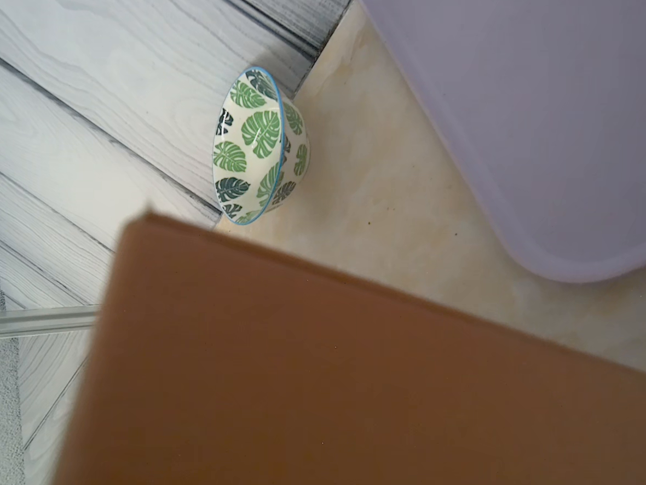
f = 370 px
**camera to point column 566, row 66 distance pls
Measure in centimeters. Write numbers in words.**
Twenty-one centimetres

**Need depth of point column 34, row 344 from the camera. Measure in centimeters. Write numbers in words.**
Fifty centimetres

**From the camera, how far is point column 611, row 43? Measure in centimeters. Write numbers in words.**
Nineteen centimetres

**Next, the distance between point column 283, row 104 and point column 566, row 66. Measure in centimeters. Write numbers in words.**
Seventeen centimetres

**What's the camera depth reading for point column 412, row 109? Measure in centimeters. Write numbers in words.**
Twenty-seven centimetres

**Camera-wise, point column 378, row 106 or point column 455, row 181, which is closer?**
Point column 455, row 181

